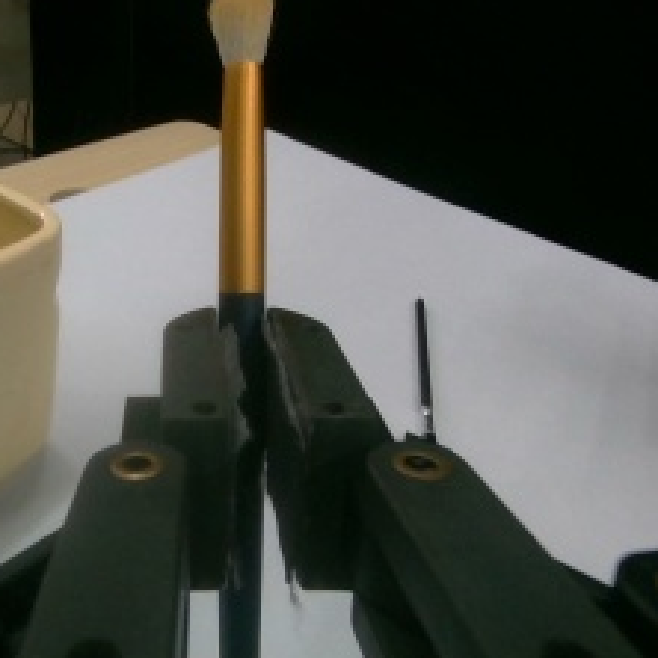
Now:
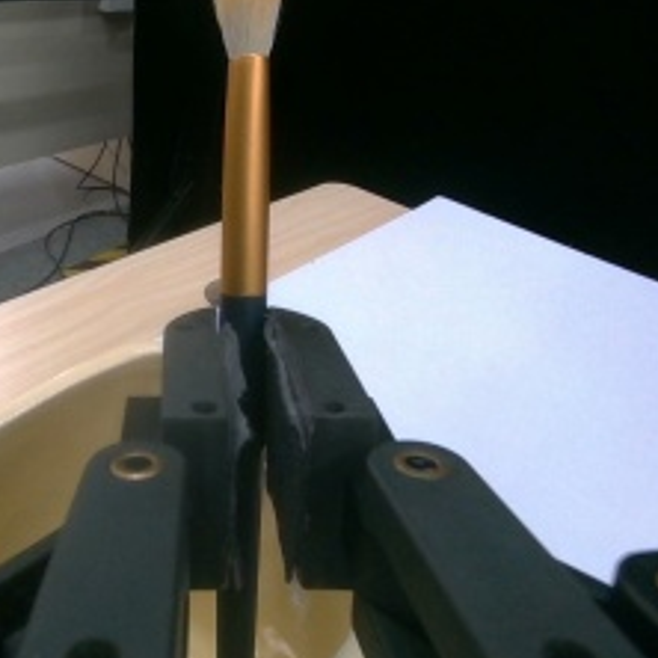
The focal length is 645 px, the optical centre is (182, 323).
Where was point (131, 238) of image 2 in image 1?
hidden
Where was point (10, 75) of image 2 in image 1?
out of view
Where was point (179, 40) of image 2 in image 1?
[72, 1]
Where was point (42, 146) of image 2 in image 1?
out of view
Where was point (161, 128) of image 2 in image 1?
[59, 87]
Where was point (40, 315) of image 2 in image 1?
out of view
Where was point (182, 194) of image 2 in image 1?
hidden
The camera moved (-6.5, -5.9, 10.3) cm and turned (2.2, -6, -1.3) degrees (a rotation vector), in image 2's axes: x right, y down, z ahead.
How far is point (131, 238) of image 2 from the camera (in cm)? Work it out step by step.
In image 1: hidden, so can't triangulate
Depth by eye ~ 149.0 cm
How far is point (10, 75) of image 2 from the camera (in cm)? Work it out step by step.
In image 1: out of view, so can't triangulate
Depth by eye ~ 146.5 cm
